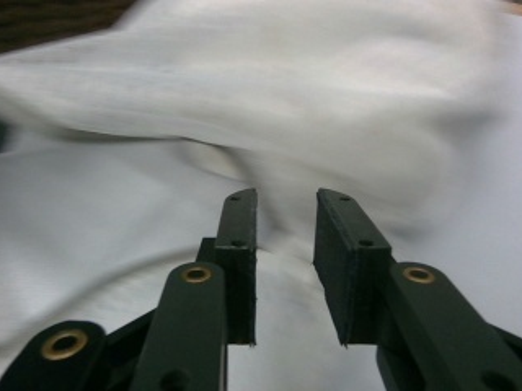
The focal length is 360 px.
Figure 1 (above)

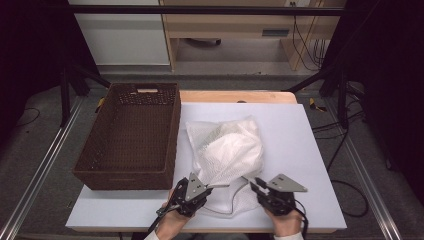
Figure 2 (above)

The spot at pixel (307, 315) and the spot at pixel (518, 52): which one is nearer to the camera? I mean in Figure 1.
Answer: the spot at pixel (307, 315)
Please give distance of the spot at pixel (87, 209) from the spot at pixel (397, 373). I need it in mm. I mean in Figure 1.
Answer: about 175 mm
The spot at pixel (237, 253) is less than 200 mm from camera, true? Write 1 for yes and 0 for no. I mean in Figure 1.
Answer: 1
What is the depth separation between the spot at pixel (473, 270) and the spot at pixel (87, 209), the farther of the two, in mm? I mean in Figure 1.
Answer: about 28 mm
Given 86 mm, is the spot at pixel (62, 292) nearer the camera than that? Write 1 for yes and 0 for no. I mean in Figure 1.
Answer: 0
